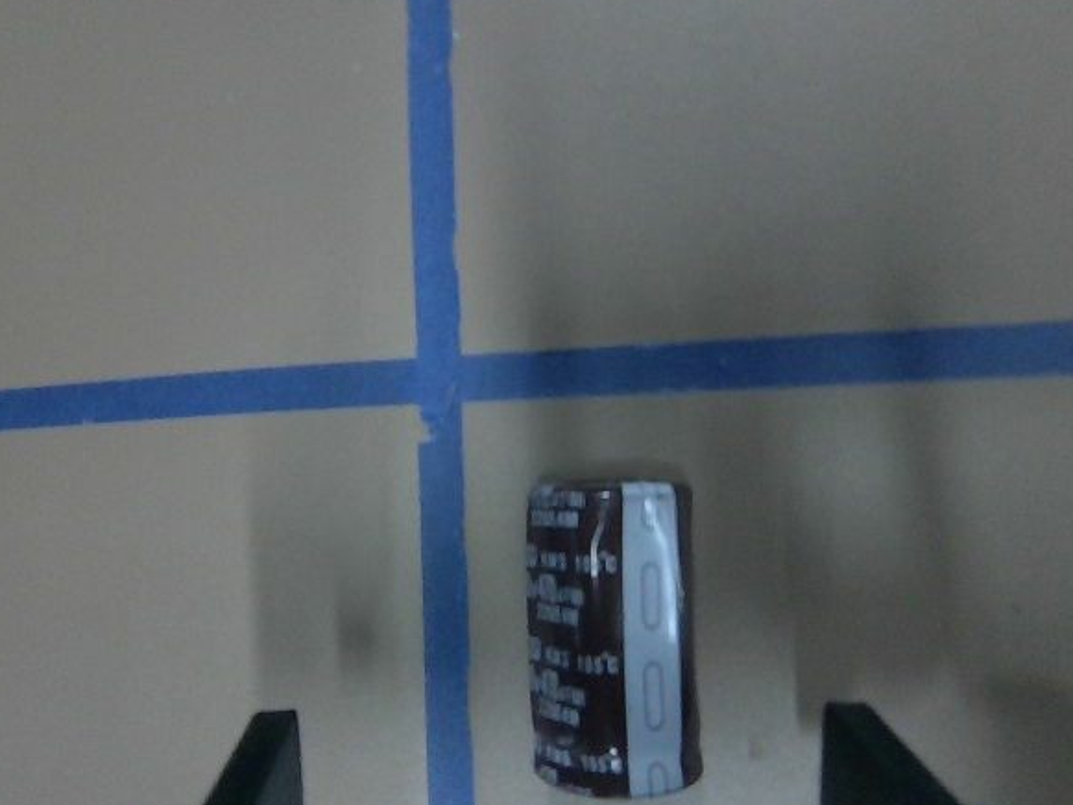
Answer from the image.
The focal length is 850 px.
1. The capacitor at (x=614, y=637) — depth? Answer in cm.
Roughly 13.9 centimetres.
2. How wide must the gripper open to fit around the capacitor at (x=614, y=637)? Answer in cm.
I'd put it at 2.8 centimetres.
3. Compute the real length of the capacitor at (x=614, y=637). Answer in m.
0.051 metres end to end.
